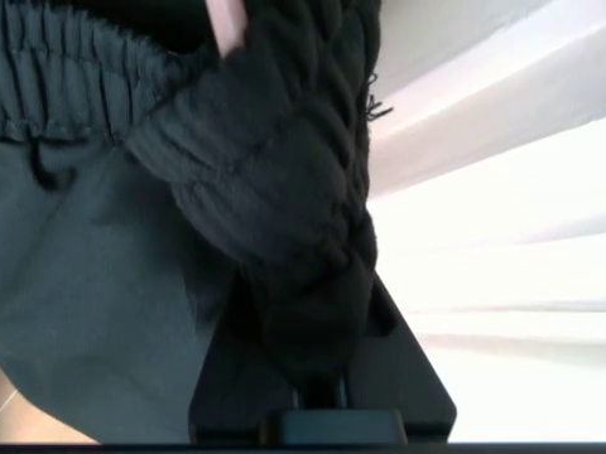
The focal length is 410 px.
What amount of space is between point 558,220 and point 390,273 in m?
0.457

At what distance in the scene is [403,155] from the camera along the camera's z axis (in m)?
0.679

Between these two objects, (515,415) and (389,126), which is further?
(515,415)

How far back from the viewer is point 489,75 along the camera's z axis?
50.6cm

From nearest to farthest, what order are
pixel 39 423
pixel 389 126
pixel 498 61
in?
1. pixel 498 61
2. pixel 389 126
3. pixel 39 423

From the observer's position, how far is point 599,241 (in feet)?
2.013

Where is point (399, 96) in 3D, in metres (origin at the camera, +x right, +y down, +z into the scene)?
(0.136, -0.186, 0.593)

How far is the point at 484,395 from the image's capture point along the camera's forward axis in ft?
3.624

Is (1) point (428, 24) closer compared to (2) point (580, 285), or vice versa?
(1) point (428, 24)

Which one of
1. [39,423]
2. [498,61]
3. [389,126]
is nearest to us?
[498,61]

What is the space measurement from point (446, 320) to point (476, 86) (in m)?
0.732

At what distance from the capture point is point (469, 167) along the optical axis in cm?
62.4

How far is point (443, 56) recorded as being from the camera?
1.699 ft

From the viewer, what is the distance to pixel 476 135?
0.579m

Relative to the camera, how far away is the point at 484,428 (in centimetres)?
104.3

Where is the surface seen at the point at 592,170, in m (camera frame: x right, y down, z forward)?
(0.354, -0.069, 0.532)

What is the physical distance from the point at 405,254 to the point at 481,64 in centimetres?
48.8

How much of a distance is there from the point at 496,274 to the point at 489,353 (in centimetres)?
44.5

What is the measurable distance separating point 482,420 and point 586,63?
91.4 cm

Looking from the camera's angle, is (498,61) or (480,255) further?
(480,255)

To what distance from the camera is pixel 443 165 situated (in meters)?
0.651

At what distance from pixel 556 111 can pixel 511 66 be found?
0.247ft

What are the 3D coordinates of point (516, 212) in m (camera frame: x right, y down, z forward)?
(0.324, -0.022, 0.651)
